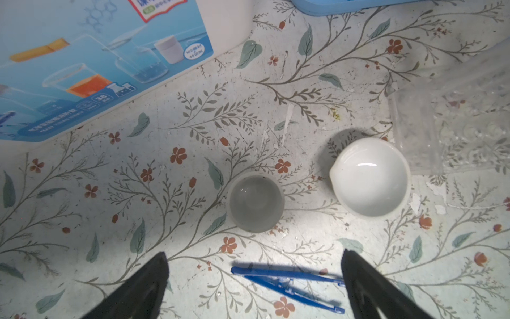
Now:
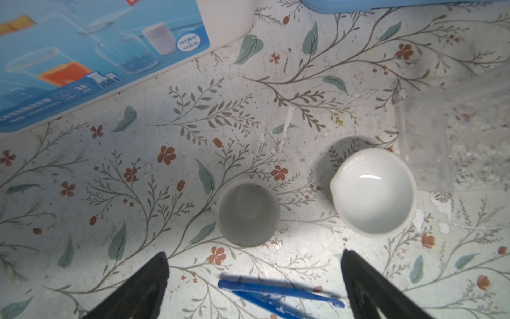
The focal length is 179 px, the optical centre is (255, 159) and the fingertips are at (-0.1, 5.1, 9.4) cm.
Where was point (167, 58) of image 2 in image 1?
[176, 66]
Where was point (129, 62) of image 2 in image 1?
[142, 72]
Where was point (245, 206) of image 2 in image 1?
[253, 198]
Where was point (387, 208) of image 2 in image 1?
[384, 192]
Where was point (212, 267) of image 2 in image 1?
[225, 255]
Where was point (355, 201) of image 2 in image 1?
[353, 188]
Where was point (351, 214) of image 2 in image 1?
[351, 199]
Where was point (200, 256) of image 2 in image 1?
[213, 246]
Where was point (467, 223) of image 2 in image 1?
[462, 204]
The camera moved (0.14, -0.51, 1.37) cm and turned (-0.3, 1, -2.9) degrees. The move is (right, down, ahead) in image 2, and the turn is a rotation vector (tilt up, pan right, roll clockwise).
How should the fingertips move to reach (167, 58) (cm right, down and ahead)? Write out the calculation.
Match in image 1: (176, 66)
Lens distortion: small, but non-square pixels can throw off triangulation
Depth by eye ~ 15.1 cm
Right of the camera ~ -7.4 cm
Down from the camera ~ -8.0 cm
From the fingertips = (right, down, depth) - fingertips = (-7.4, -8.0, 15.1) - (-0.1, 5.1, 9.4) = (-7.3, -13.1, 5.7) cm
Between the fingers? no
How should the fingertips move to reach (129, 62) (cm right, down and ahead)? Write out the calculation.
Match in image 1: (142, 72)
Lens distortion: small, but non-square pixels can throw off triangulation
Depth by eye ~ 13.9 cm
Right of the camera ~ -9.8 cm
Down from the camera ~ -7.0 cm
From the fingertips = (right, down, depth) - fingertips = (-9.8, -7.0, 13.9) - (-0.1, 5.1, 9.4) = (-9.7, -12.1, 4.5) cm
Between the fingers? no
